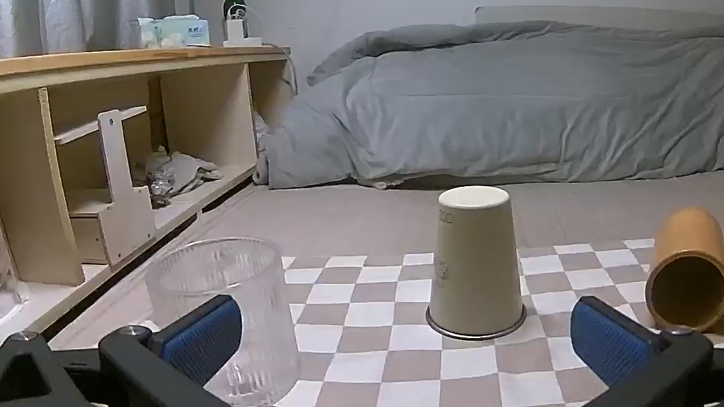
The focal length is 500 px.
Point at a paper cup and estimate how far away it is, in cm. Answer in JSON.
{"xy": [476, 262], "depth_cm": 37.2}
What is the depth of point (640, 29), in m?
1.341
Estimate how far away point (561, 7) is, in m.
1.372
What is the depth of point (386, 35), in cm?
132.6
